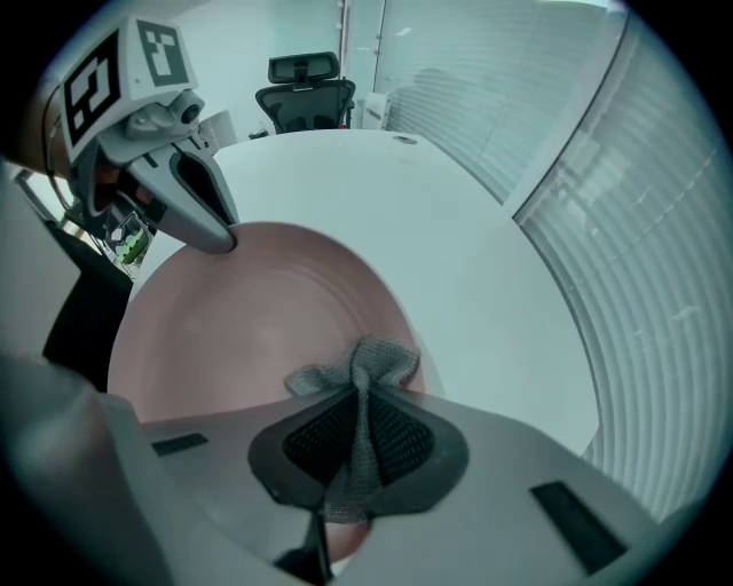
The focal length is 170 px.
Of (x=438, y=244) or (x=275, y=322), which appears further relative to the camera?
(x=438, y=244)

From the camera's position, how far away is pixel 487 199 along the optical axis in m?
0.26

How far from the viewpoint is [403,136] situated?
1.245 ft

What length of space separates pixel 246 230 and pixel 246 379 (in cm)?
11.6

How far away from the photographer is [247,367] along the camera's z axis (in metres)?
0.11

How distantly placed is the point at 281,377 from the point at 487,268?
0.23 metres

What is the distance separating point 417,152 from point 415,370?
0.44m

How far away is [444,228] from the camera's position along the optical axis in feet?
0.65

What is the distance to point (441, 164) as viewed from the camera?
304mm

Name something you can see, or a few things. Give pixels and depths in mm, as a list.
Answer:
- plate [251, 321]: 122 mm

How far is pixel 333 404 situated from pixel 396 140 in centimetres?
54.3

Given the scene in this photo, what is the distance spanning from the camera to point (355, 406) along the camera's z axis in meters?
0.10

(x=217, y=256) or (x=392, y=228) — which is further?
(x=392, y=228)

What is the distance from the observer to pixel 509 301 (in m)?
0.16

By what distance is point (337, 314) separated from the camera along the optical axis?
127 millimetres

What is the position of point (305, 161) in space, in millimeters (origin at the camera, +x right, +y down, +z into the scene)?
(-111, -242, 255)

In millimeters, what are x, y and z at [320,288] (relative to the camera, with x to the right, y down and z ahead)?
(-36, -6, 130)

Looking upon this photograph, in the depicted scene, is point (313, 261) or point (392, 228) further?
point (392, 228)
